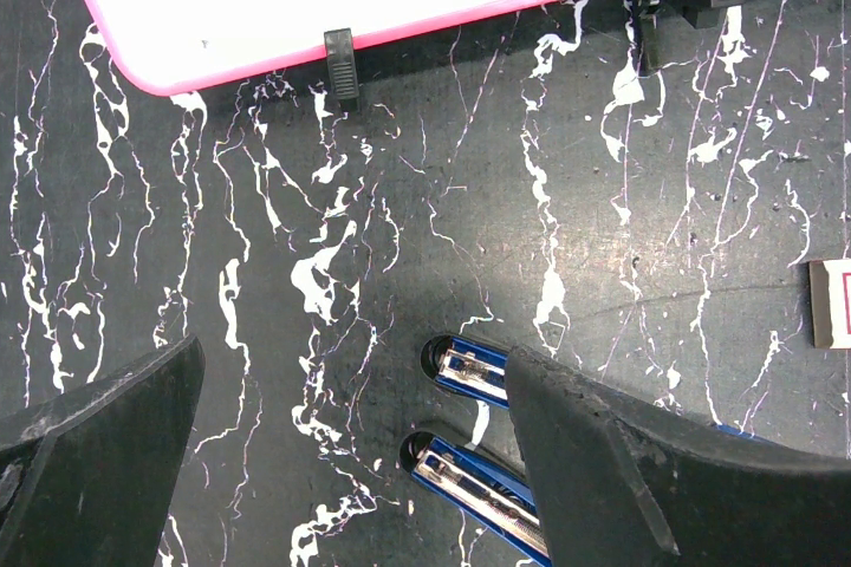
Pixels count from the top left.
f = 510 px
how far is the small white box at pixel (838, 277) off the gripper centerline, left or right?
210 mm right
